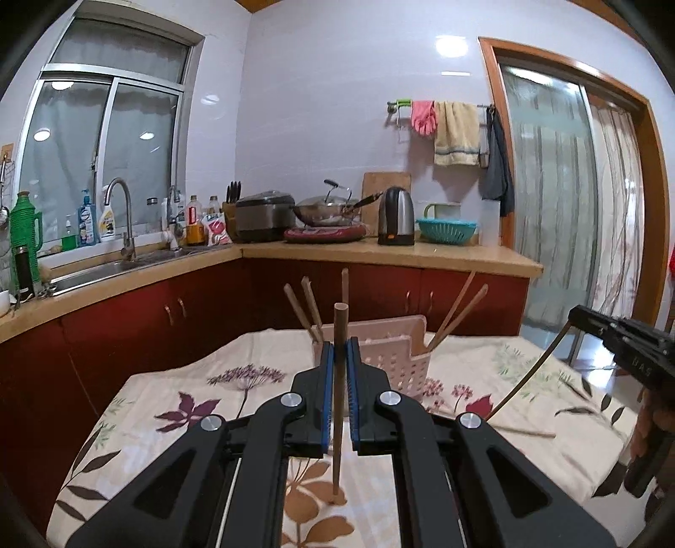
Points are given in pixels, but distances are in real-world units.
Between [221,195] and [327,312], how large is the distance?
3.268 ft

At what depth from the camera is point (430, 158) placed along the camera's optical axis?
1172 millimetres

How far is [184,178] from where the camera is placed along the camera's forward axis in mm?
1246

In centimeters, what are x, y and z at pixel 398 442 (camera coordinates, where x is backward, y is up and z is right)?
(-6.0, -4.4, 1.6)

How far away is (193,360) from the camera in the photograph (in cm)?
78.5

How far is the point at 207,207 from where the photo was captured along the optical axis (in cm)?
123.6

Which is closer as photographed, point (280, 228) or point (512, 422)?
point (512, 422)

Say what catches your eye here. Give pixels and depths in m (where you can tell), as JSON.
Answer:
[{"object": "L-shaped counter", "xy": [422, 257], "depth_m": 0.771}, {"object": "kettle", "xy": [395, 217], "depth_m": 0.922}, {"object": "floral tablecloth", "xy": [202, 404], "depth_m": 0.382}, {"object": "pink perforated utensil basket", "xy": [396, 358], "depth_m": 0.354}, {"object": "sink", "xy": [105, 269]}]

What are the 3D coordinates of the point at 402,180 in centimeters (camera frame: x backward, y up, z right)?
(-123.3, 53.0, 32.4)

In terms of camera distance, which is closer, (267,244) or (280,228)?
(267,244)

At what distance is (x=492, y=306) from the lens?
2.415ft

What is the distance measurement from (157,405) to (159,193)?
4.579 feet

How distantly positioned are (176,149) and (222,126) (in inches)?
14.78

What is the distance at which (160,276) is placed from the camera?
659 millimetres

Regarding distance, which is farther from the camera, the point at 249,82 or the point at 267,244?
the point at 249,82

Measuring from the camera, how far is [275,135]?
56.94 inches

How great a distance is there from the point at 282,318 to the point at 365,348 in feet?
2.506

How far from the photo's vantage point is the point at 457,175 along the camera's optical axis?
44.99 inches
